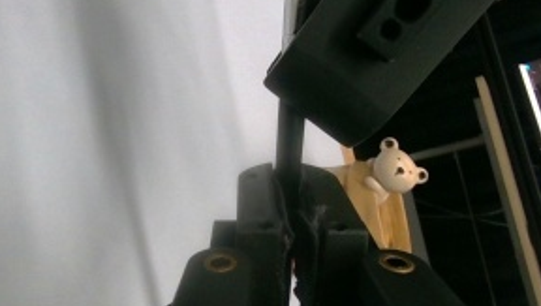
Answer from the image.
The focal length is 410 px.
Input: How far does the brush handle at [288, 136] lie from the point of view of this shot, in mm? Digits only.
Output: 96
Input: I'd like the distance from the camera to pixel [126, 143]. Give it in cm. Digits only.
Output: 20.0
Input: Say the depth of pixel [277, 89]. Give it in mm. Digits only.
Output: 80
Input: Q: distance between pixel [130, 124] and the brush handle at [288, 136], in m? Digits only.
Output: 0.133
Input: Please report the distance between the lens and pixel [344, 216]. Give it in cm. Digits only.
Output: 8.2
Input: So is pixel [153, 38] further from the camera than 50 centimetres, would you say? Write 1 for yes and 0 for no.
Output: 0
